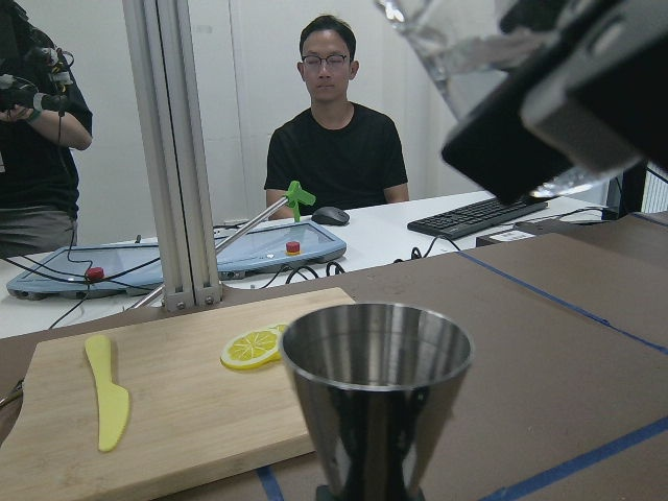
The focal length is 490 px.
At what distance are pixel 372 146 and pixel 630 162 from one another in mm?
1609

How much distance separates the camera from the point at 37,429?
1.175 feet

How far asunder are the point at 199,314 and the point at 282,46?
7.159ft

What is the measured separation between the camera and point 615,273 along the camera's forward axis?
0.66 metres

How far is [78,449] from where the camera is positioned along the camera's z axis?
338mm

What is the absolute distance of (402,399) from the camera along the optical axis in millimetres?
138

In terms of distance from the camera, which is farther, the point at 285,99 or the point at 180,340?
the point at 285,99

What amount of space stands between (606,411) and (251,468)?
0.932 ft

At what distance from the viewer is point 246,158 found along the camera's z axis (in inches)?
98.71

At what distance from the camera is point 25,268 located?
39.57 inches

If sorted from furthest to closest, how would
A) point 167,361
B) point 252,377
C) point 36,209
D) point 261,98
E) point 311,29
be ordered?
point 261,98, point 311,29, point 36,209, point 167,361, point 252,377

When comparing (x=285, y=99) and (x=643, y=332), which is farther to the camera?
(x=285, y=99)

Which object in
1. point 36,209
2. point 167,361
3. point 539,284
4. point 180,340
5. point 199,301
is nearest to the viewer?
point 167,361

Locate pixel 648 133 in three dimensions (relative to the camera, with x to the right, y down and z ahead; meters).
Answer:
(0.040, -0.015, 0.061)

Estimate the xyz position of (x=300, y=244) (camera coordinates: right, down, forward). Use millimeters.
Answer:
(-74, -18, 1044)

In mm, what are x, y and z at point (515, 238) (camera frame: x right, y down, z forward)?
(342, -28, 921)

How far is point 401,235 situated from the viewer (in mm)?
1185

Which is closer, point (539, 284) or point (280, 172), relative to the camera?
point (539, 284)

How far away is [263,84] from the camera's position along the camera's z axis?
2.43m

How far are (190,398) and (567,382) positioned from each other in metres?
0.32

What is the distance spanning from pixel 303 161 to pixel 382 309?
1.50 m

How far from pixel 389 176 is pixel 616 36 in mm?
1630

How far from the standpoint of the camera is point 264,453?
0.34 m
